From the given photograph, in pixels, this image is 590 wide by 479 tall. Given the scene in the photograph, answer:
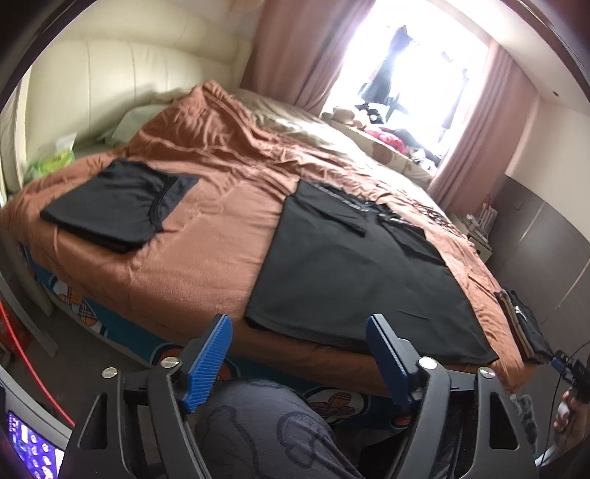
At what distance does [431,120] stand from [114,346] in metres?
2.816

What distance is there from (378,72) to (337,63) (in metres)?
0.548

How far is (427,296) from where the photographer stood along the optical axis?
0.445m

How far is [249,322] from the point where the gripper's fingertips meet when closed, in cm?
14.1

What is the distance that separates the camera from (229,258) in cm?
32.7

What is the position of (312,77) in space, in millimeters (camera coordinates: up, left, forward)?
(1314, -113, 1297)

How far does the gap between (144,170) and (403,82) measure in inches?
94.48

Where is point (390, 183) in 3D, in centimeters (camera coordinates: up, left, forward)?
(42.3, -55.3, 121.2)

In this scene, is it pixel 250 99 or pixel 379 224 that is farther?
pixel 250 99

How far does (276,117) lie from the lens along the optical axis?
44.94 inches

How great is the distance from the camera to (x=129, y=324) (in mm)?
265

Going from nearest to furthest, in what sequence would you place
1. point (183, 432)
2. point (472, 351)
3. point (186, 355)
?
1. point (183, 432)
2. point (186, 355)
3. point (472, 351)

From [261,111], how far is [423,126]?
1833 millimetres

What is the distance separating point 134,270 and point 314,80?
1728 millimetres

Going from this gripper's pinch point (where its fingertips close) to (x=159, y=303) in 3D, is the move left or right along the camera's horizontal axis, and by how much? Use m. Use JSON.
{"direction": "left", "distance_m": 0.162}

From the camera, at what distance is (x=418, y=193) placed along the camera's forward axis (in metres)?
1.365

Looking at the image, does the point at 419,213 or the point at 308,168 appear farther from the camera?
the point at 419,213

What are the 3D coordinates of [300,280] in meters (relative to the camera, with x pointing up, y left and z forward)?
(-0.037, -0.006, 0.336)

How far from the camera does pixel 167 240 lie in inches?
11.96

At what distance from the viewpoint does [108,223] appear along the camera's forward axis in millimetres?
262

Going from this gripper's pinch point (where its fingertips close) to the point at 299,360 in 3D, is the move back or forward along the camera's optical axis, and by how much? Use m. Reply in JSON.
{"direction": "forward", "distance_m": 0.135}

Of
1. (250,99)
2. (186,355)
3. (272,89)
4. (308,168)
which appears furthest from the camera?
(272,89)

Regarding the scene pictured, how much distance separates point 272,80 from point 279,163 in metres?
1.153

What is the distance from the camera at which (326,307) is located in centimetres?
31.5

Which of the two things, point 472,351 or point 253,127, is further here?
point 253,127

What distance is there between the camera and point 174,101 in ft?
1.860

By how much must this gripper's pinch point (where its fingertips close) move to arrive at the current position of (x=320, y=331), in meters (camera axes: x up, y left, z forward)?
(-0.061, -0.031, 0.147)
